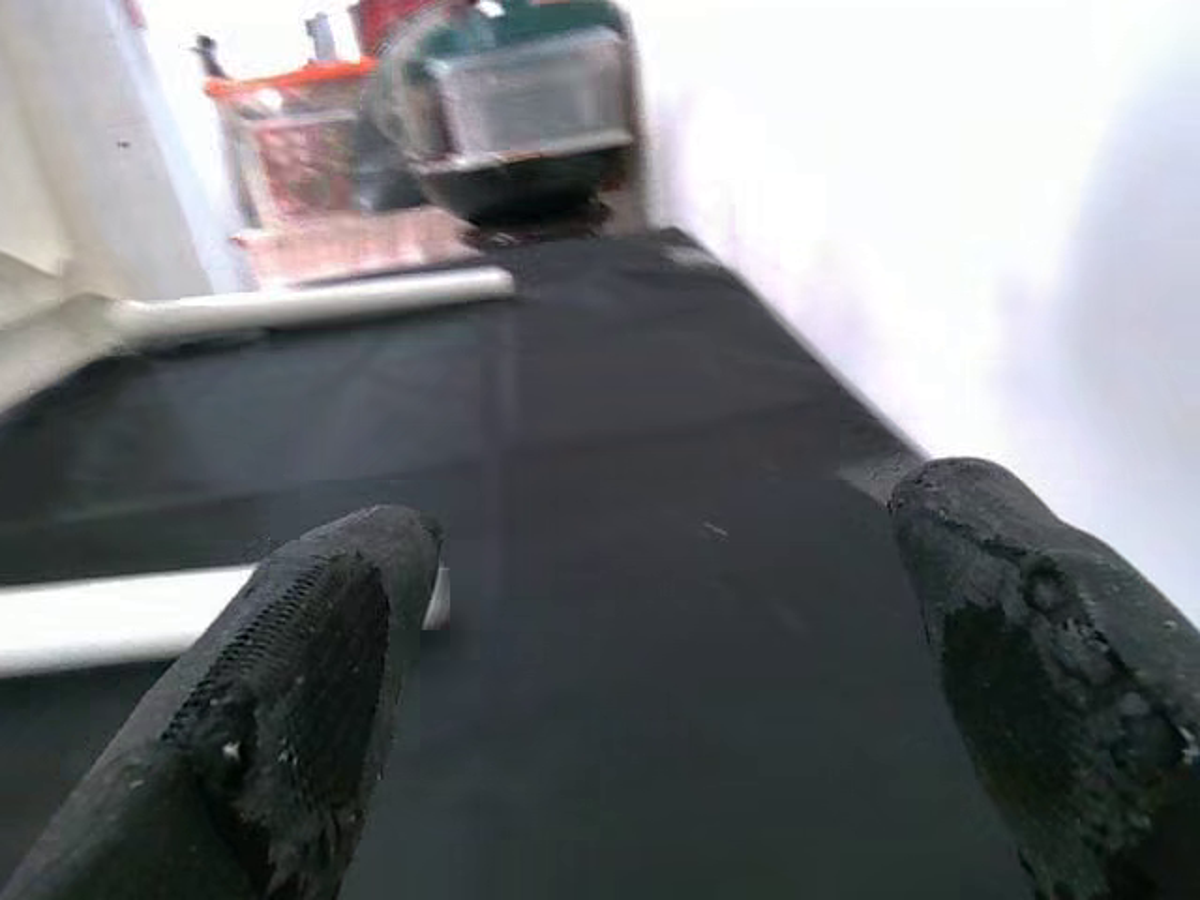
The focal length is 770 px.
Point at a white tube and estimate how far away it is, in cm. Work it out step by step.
Pixel: (194, 317)
Edges: (114, 325), (513, 287)
Apparent span = √((513 - 114)² + (325 - 287)²) = 401 px
Actual span ≈ 38.0 cm
Depth = focal length × actual span / apparent span = 770 × 38.0 / 401 = 73.0 cm
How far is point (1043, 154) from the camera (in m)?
0.239
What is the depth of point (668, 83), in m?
0.876
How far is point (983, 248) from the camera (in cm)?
28.0
